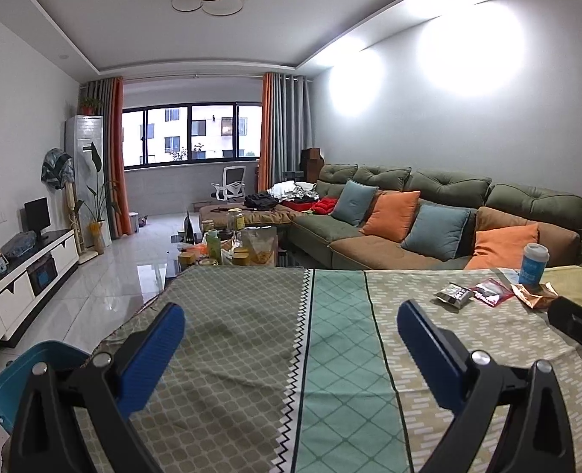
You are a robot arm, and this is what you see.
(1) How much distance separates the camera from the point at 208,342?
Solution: 0.26 m.
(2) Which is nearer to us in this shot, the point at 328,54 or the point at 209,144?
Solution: It looks like the point at 328,54 is nearer.
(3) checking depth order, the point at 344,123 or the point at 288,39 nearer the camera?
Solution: Pretty sure it's the point at 288,39.
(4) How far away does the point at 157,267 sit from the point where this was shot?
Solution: 2.24 m.
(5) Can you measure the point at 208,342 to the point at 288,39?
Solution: Roughly 3.19 m.
